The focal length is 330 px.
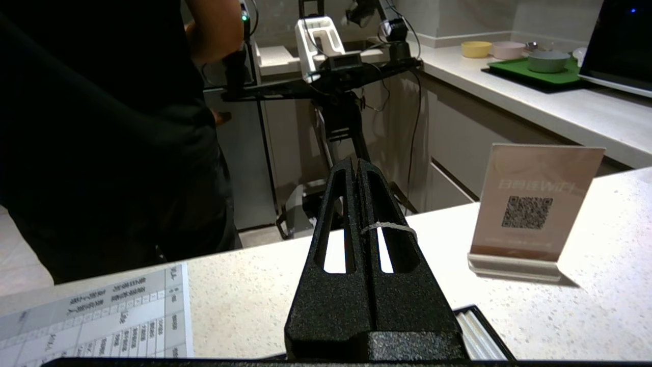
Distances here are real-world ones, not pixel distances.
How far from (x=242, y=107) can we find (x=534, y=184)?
4.541 feet

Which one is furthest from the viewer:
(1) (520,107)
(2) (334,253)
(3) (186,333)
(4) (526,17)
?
(4) (526,17)

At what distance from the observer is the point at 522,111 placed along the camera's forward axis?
2.832 ft

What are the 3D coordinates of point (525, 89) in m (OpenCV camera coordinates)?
(0.561, -0.277, 0.939)

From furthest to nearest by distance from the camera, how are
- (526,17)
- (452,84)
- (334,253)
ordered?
(526,17)
(452,84)
(334,253)

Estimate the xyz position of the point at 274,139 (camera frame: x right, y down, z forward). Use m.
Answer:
(-0.264, -0.242, 1.665)

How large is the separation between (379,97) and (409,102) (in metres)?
0.185

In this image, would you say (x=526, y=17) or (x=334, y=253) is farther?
(x=526, y=17)

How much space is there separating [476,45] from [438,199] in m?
0.630

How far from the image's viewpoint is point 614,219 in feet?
1.489

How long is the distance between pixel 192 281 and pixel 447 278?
0.307 meters

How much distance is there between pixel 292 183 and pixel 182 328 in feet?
4.832

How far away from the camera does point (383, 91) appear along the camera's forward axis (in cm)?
162.0

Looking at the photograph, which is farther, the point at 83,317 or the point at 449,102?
the point at 449,102

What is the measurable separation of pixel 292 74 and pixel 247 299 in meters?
1.273

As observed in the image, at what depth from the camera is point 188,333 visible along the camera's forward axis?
13.72 inches

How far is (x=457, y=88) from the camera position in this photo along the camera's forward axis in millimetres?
1147

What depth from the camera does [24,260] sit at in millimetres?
1703

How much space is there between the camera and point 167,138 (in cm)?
52.7

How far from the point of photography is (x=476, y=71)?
3.693 ft

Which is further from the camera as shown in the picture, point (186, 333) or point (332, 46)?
point (332, 46)

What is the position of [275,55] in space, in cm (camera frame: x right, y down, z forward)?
(-24.7, -62.7, 157.8)

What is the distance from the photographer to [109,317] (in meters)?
0.370
